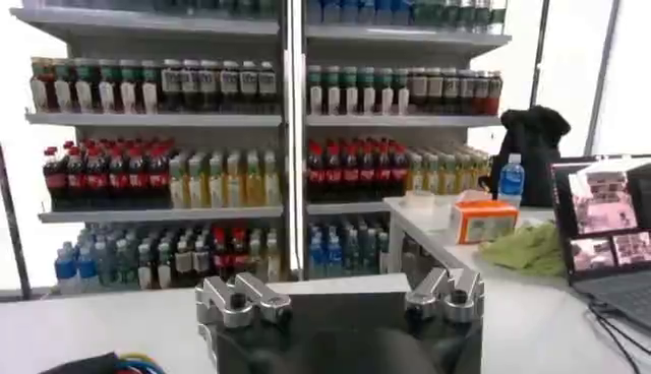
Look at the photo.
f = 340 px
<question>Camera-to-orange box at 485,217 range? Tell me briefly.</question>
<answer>82.9 cm from the camera.</answer>
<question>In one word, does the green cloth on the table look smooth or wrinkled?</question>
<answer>Wrinkled</answer>
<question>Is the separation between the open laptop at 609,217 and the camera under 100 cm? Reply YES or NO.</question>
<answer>YES.</answer>
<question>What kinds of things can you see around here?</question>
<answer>Bottles, shelves, tables, a laptop, a cloth, a small box</answer>
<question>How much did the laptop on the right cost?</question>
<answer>The photo doesn't show what the laptop cost.</answer>
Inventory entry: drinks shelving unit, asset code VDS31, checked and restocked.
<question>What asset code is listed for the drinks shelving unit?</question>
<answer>The drinks shelving unit is listed under asset code VDS31.</answer>
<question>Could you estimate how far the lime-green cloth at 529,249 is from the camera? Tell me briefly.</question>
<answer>Somewhere near 69.5 cm.</answer>
